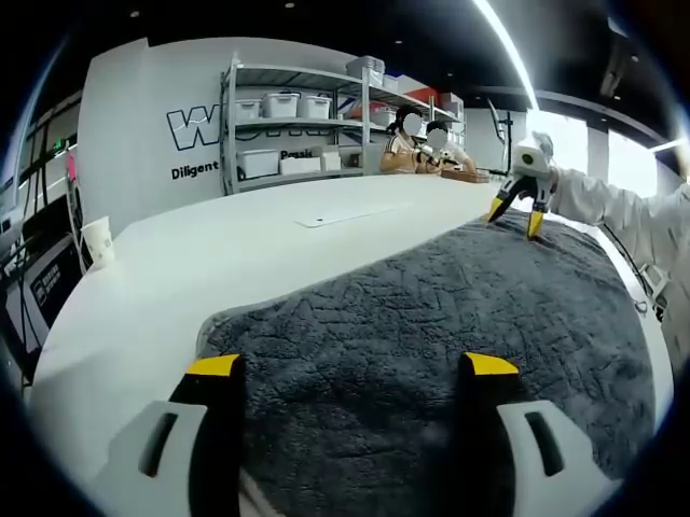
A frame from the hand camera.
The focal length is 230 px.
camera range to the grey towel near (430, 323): 14.2 centimeters
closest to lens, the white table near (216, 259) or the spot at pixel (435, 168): The white table near (216, 259)
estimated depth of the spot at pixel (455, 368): 10.5 centimeters
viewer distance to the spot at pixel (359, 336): 13.4 centimeters
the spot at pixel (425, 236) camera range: 30.5 centimeters
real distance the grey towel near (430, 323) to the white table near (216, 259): 24.9 centimeters
